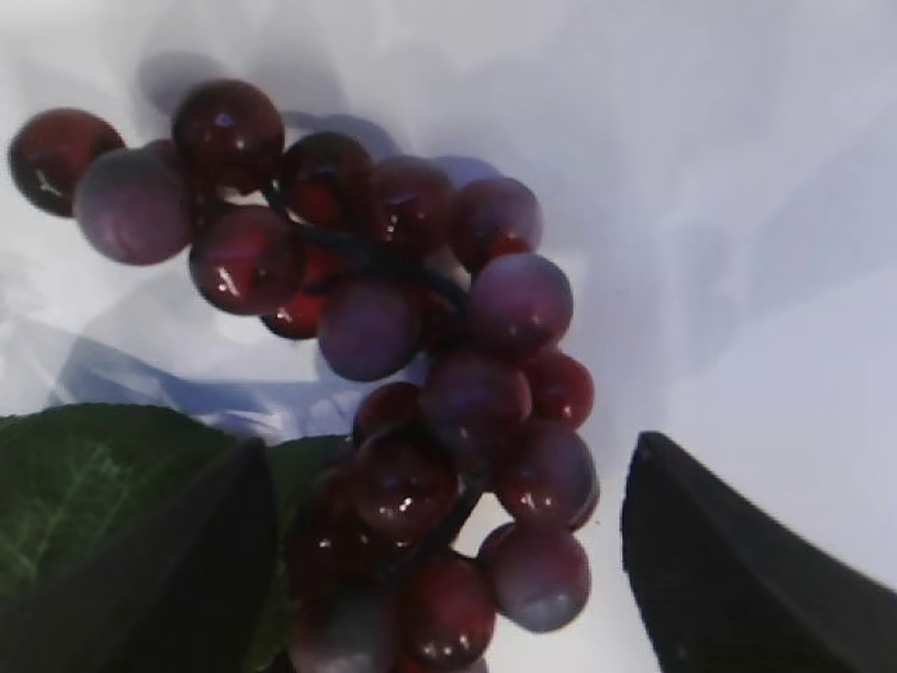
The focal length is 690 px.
From the fingertips, the distance to the grape @ (422, 422) comes to 0.01 m.
